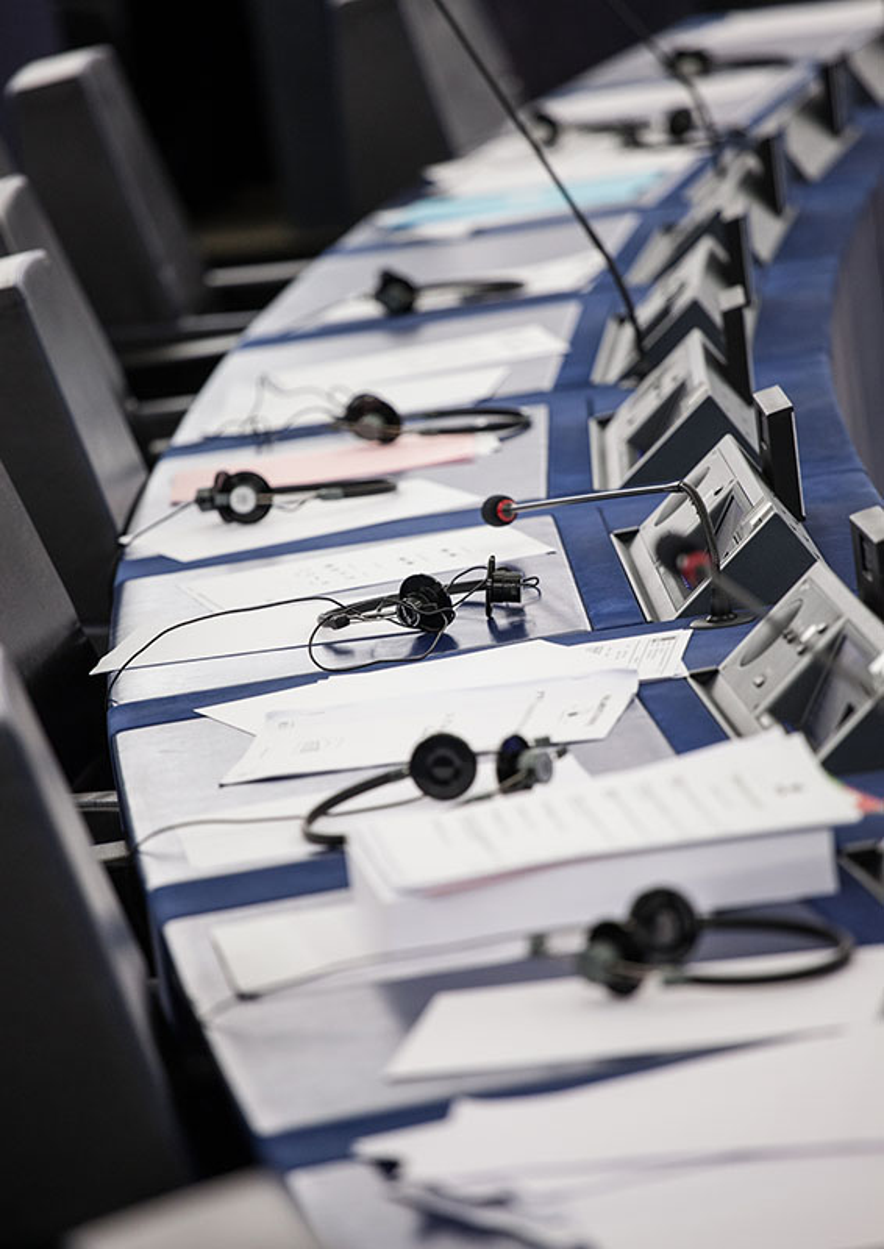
how far behind pixel (881, 978), depth-wise, is the desk-mounted console at (736, 531)?
0.51 m

Judge whether the stack of paper at (608, 843) lies more than 1 m away from the camera.
yes

Depth of the white paper sheet at (617, 815) from the viewer?
1.62 m

Who is nearer to the camera, the gooseneck microphone at (669, 487) or pixel (858, 995)?
pixel (858, 995)

Is it more than 0.66 m from the camera to the black headset at (677, 939)?
yes

I'm checking: pixel (39, 893) further than 3.2 m from the camera?
no

